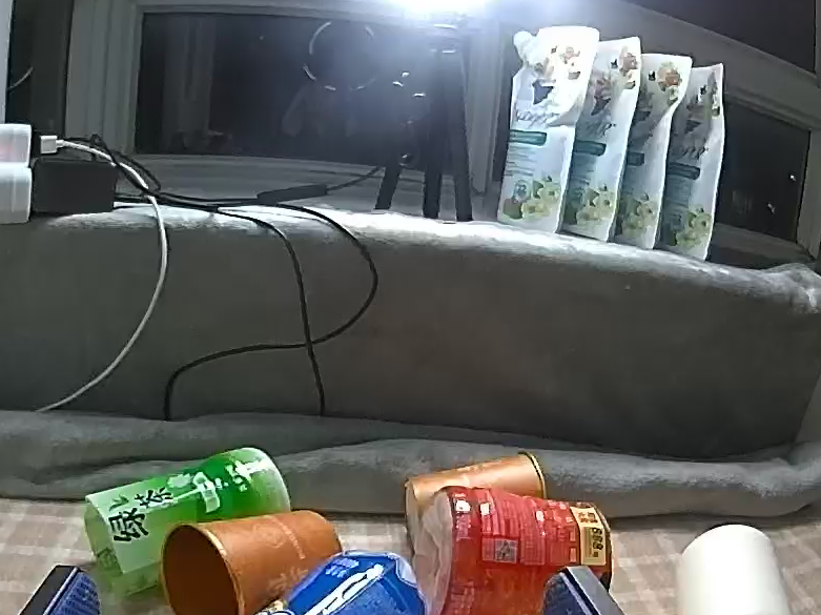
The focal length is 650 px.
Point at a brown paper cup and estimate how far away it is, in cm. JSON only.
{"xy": [248, 555], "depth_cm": 31.1}
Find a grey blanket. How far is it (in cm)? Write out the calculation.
Pixel: (342, 465)
Edge pixels: (358, 514), (363, 420)
Apparent size = √((363 − 358)² + (514 − 420)²) = 94 px
True size ≈ 7.1 cm
Depth = focal length × true size / apparent size = 650 × 7.1 / 94 = 49.1 cm
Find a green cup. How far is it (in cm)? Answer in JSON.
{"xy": [125, 523], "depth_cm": 33.7}
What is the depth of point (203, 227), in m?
0.438
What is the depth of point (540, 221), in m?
0.610
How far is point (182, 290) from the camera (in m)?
0.450
